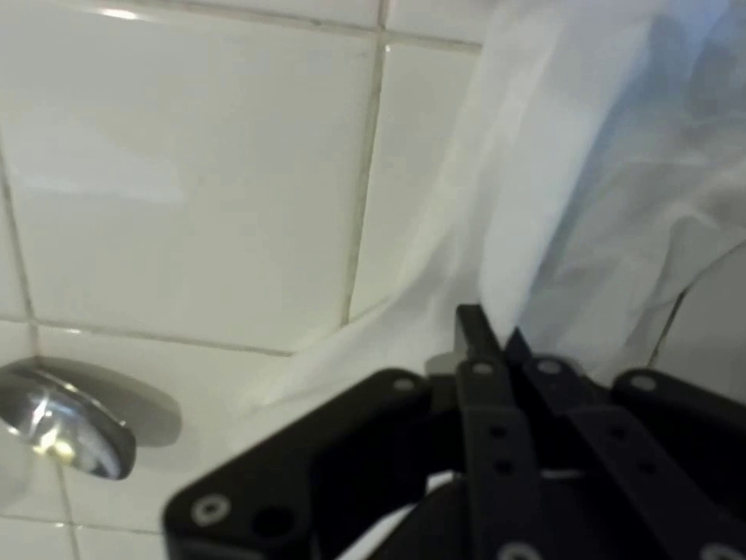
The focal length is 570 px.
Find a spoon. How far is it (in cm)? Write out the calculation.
Position in the image: (55, 417)
Edge pixels: (5, 422), (31, 360)
Span in pixels = √((31 - 5)² + (422 - 360)²) = 67 px
Actual span ≈ 2.6 cm
Distance from the camera = focal length × actual span / span in pixels = 570 × 2.6 / 67 = 22.1 cm
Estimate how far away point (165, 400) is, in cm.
21.9
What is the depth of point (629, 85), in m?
0.152
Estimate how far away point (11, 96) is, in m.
0.164
